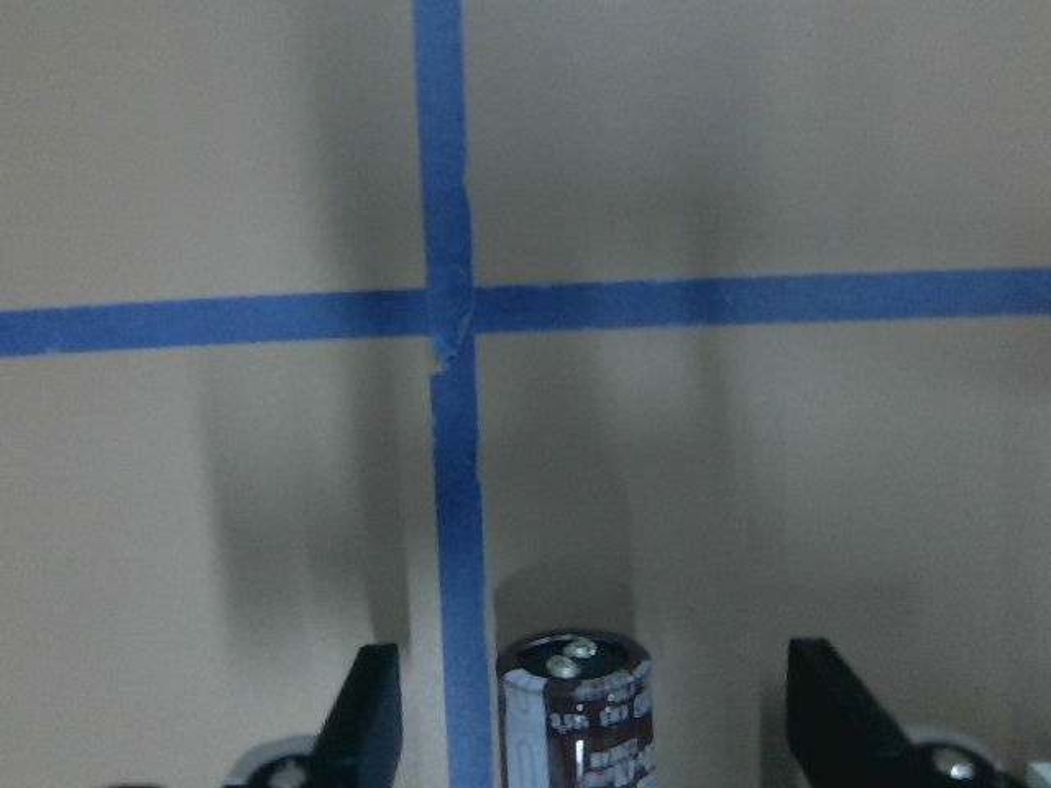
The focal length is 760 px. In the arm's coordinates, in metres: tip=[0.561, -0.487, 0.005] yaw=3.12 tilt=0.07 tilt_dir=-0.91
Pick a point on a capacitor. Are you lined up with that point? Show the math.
Capacitor: pixel (575, 688)
Where the gripper would land: (588, 669)
Gap right in the picture ≈ -0.003 m
Gap up in the picture ≈ 0.004 m
Picture right, in the arm's axes = (cos(yaw), sin(yaw)) = (cos(3.12), sin(3.12)) = (-1.000, 0.022)
Picture up, in the arm's axes = (-sin(yaw), cos(yaw)) = (-0.022, -1.000)
Move = gap right * picture right + gap up * picture up = -0.003 * (-1.000, 0.022) + 0.004 * (-0.022, -1.000) = (0.003, -0.004) m
New position = tip + move = (0.561, -0.487) + (0.003, -0.004) = (0.564, -0.491) m
Distance to move = sqrt(0.003^2 + (-0.004)^2) = 0.005 m
Lined up (within 0.02 m)? 0.005 < 0.02, so yes
